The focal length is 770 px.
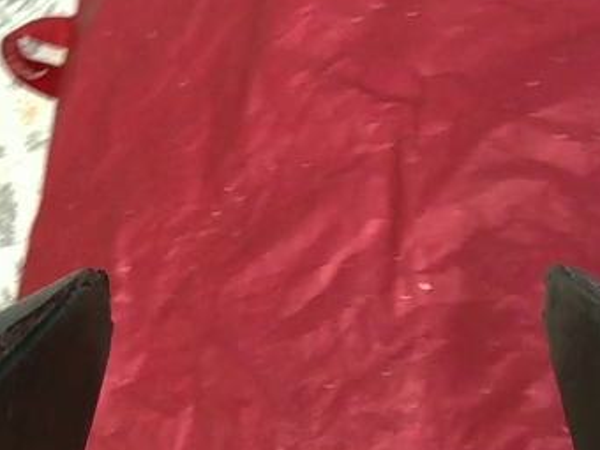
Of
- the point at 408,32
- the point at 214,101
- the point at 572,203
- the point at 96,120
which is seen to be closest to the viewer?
the point at 572,203

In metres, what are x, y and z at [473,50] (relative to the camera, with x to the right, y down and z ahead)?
(0.086, -0.087, 0.372)

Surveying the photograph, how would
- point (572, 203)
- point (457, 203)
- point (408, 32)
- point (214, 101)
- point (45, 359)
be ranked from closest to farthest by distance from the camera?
point (45, 359)
point (572, 203)
point (457, 203)
point (408, 32)
point (214, 101)

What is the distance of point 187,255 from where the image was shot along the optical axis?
43.9cm

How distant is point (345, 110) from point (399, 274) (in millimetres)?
92

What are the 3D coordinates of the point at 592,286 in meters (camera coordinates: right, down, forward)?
(0.049, 0.010, 0.126)

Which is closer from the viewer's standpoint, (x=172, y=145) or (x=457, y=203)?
(x=457, y=203)

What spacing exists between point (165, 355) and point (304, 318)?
0.091 meters

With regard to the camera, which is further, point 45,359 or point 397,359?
point 397,359

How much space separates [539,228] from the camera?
34.0cm

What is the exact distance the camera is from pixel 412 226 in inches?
14.63

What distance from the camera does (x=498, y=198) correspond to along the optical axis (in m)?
0.352

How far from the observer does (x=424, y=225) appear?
0.368 meters

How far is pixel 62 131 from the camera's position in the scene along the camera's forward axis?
1.676 feet

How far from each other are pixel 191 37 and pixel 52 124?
127 millimetres

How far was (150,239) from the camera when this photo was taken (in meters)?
0.453

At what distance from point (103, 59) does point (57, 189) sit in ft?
0.296

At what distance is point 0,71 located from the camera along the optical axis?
0.561m

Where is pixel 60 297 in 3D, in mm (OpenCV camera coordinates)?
(-38, 12, 125)

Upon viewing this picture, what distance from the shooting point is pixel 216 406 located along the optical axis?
1.344ft

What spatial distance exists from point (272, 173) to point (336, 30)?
0.085 m

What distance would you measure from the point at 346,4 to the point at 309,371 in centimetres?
19.5
